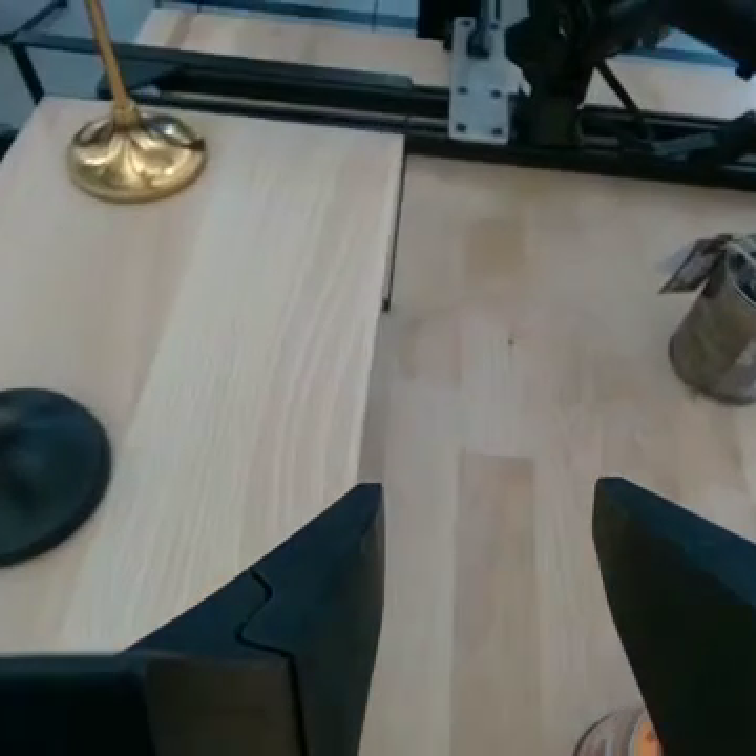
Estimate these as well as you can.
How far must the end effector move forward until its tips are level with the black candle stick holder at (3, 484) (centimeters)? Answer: ~11 centimeters
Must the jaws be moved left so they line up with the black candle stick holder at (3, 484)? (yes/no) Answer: yes
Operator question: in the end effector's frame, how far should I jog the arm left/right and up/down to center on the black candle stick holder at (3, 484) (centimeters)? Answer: 15 centimeters left; 5 centimeters down
